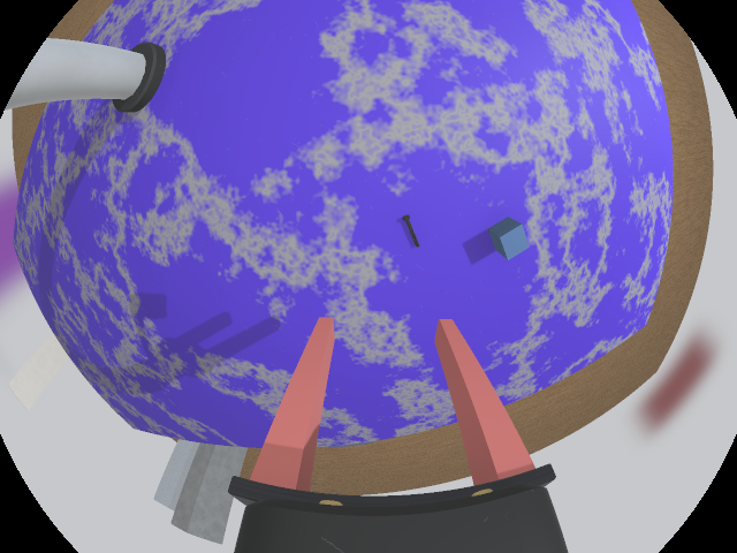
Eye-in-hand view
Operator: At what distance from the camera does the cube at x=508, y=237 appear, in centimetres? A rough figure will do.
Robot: 21 cm
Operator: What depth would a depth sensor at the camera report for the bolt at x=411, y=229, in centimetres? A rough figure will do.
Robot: 23 cm
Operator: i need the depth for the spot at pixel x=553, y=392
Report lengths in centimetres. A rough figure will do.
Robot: 189 cm
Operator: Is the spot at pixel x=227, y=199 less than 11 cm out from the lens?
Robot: no
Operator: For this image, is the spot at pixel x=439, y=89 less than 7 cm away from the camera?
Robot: no
